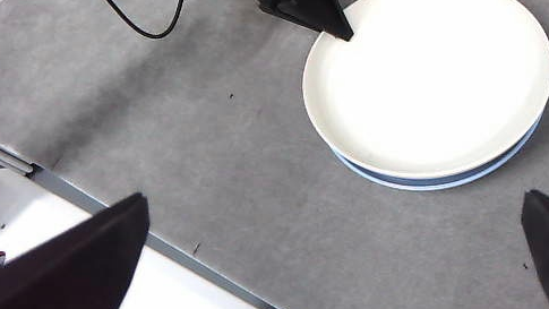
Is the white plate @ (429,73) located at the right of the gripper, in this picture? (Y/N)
Y
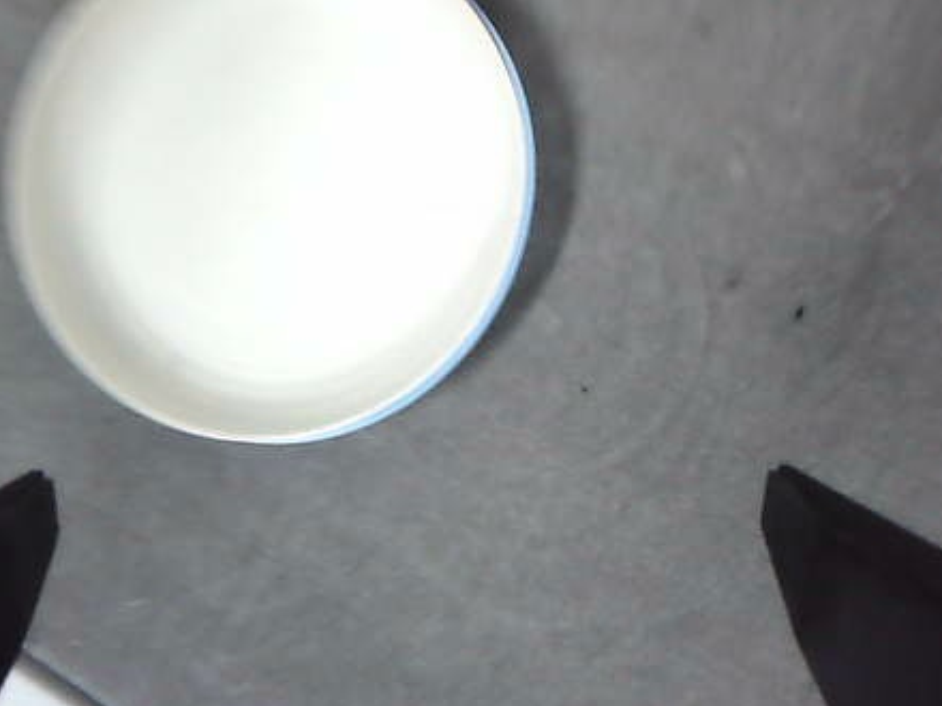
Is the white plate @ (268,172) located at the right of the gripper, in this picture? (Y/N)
N
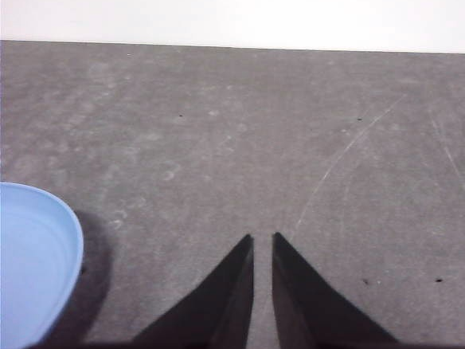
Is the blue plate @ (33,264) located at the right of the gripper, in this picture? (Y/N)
N
